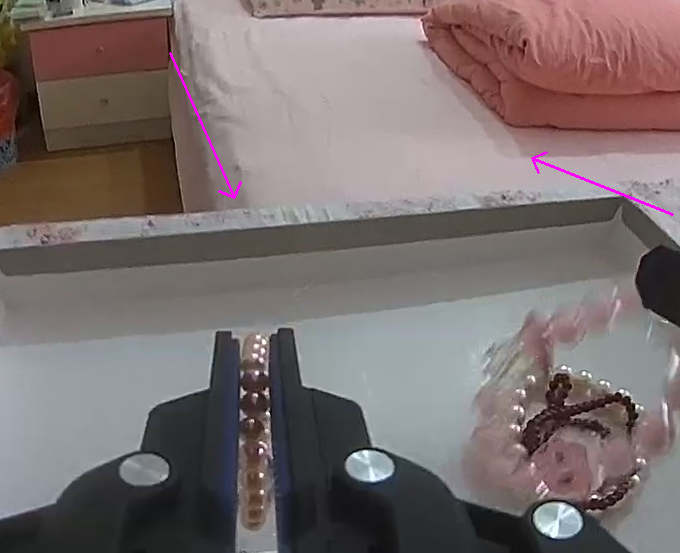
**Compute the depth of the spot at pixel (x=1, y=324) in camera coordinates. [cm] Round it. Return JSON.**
{"estimate_cm": 24}

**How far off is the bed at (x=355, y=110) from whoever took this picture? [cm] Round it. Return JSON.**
{"estimate_cm": 118}

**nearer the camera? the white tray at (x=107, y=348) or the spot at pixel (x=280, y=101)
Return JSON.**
{"estimate": "white tray at (x=107, y=348)"}

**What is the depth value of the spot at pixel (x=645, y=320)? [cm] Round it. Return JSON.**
{"estimate_cm": 29}

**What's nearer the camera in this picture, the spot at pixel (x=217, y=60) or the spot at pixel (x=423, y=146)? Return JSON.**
{"estimate": "spot at pixel (x=423, y=146)"}

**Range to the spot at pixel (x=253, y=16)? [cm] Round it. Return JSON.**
{"estimate_cm": 160}

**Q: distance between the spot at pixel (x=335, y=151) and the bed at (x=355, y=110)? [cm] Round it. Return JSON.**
{"estimate_cm": 18}

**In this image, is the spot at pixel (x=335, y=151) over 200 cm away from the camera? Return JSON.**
{"estimate": false}

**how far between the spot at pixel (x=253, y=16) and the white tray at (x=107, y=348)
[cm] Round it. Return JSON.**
{"estimate_cm": 157}

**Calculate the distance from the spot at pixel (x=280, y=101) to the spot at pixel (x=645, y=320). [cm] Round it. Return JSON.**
{"estimate_cm": 101}

